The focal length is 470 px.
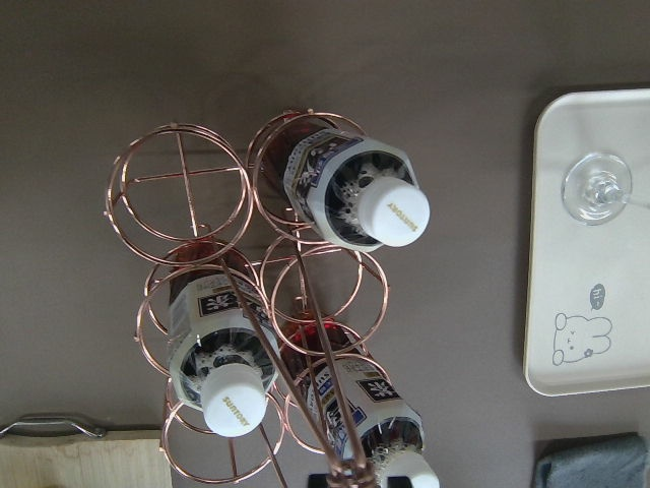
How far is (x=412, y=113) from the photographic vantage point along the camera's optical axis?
1.396 ft

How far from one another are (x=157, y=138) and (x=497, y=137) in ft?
1.005

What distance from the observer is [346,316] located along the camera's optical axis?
0.472 meters

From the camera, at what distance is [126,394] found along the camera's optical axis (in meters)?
0.477

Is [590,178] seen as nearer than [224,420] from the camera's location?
No

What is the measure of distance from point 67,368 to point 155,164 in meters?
0.224

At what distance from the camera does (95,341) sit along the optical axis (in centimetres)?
46.0

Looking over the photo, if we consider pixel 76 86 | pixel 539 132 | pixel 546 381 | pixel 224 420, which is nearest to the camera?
pixel 224 420

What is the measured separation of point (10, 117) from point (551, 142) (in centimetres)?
48.2

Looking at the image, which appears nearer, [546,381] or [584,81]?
[584,81]

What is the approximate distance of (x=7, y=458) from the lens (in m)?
0.465

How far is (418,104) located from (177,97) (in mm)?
212

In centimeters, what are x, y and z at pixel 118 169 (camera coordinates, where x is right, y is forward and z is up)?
(-18.4, 42.1, 6.9)

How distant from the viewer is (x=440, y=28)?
0.409 metres

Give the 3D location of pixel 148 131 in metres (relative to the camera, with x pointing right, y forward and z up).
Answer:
(-0.155, 0.414, 0.101)

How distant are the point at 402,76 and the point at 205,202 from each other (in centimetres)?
21.0

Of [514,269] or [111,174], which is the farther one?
[514,269]

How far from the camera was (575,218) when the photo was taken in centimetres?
45.9

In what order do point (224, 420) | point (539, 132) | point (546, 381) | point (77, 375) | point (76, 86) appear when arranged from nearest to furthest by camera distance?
point (224, 420), point (76, 86), point (539, 132), point (77, 375), point (546, 381)

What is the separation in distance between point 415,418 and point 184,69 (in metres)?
0.334

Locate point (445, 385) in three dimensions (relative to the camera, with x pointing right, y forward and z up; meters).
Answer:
(0.127, 0.500, -0.147)

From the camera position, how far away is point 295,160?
13.38 inches

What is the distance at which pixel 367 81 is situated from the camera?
1.364 feet
